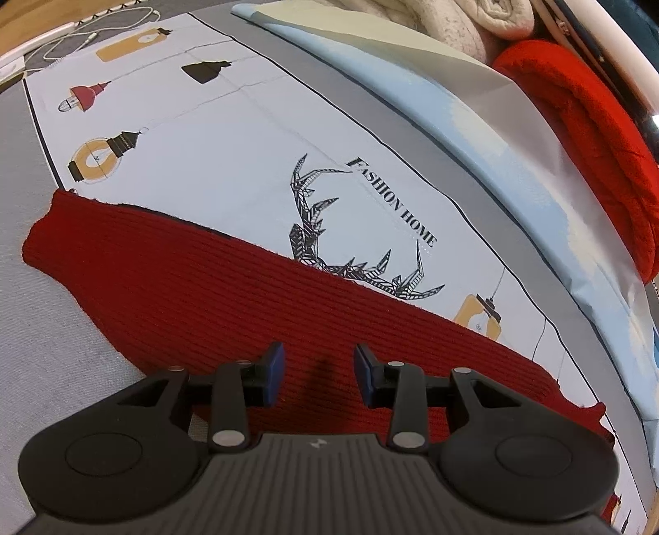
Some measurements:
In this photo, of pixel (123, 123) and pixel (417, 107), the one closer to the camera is pixel (123, 123).
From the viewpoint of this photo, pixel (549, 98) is three hundred forty-one millimetres away.
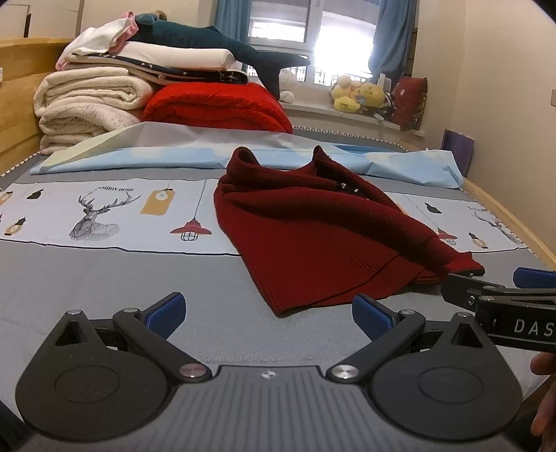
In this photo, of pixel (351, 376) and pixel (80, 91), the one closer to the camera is pixel (351, 376).
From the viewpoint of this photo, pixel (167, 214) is five hundred twenty-two millimetres away.
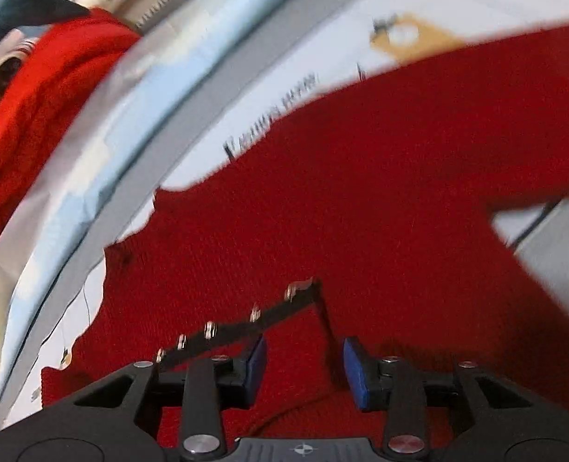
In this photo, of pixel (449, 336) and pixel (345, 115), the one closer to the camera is pixel (449, 336).
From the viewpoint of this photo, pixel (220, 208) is three hundred one millimetres away.
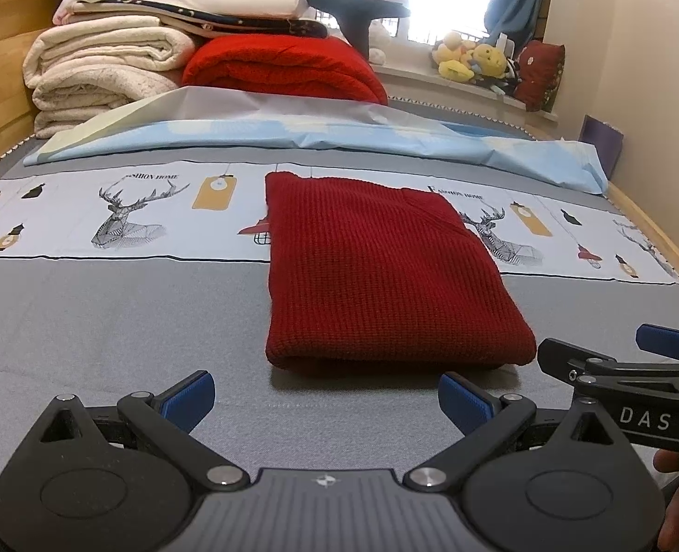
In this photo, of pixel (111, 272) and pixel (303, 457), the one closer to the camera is pixel (303, 457).
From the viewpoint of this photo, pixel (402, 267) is three hundred thirteen millimetres away.
